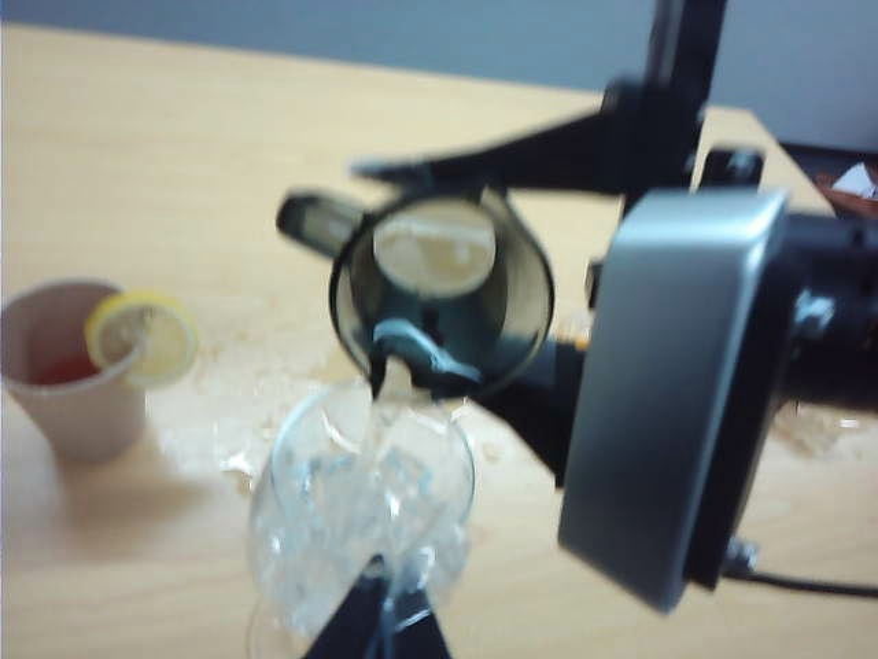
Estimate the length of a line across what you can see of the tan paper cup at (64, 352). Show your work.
Physical size ~ 10.3 cm
Edges: (49, 283), (89, 459)
Size in the image = sqrt((89 - 49)**2 + (459 - 283)**2) = 180 px
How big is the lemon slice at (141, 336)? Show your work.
Physical size ~ 4.9 cm
Edges: (141, 291), (141, 387)
Size in the image = 387 - 291 = 96 px
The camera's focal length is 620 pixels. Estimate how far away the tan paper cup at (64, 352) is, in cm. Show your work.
Depth = focal length * physical size / size in the image = 620 * 10.3 / 180 = 35.5 cm
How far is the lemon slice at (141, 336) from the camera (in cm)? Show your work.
Depth = focal length * physical size / size in the image = 620 * 4.9 / 96 = 31.6 cm
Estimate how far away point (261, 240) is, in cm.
51.5
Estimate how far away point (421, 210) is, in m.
0.167
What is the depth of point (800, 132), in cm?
249.5
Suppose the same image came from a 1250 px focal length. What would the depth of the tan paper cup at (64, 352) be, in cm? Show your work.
Depth = focal length * physical size / size in the image = 1250 * 10.3 / 180 = 71.5 cm
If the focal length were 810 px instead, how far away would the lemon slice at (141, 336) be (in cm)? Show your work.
Depth = focal length * physical size / size in the image = 810 * 4.9 / 96 = 41.3 cm
